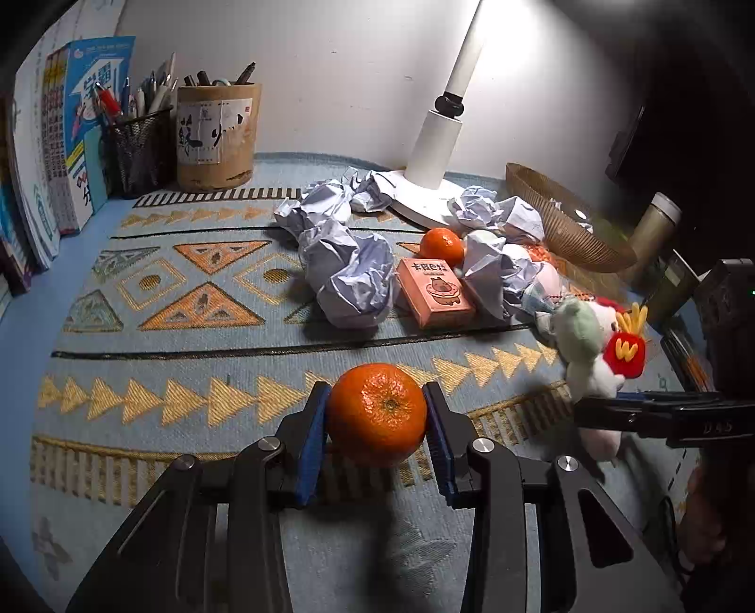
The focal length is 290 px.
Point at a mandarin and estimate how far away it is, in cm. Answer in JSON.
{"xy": [376, 411], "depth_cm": 9.5}
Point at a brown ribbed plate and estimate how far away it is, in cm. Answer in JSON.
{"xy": [601, 254], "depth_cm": 28.5}
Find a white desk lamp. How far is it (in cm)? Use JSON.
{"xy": [423, 192], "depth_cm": 33.4}
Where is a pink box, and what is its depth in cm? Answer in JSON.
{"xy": [431, 286], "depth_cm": 20.1}
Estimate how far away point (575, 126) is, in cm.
37.9
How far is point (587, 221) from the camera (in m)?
0.44
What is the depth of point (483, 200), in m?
0.26
